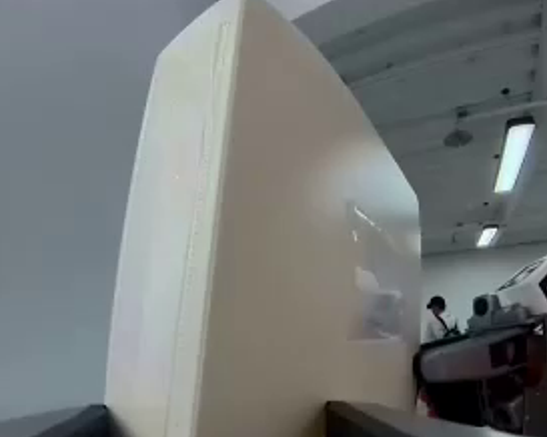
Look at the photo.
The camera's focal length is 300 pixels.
1. Looking at this photo, what's the depth of pixel (485, 159)?
Along the camera's viewing axis, pixel (485, 159) is 2.81 m out.
2. What's the depth to pixel (147, 305)?
Pixel (147, 305) lies at roughly 0.07 m from the camera.
3. How far into the scene is pixel (437, 151), counting from the camera?
Relative to the camera, pixel (437, 151) sits at a depth of 2.77 m.
4. What's the range from the camera to pixel (465, 283)?
Pixel (465, 283) is at a depth of 4.59 m.
5. Guess how far pixel (339, 29) is from the lens.
Pixel (339, 29) is at a depth of 1.42 m.
6. how far pixel (437, 151) from pixel (147, 305)
The segment joining pixel (437, 151) and pixel (147, 305) has a length of 3.21 m.
7. Need depth of pixel (253, 161) from the camera.
The distance between the lens and pixel (253, 161) is 0.08 m.
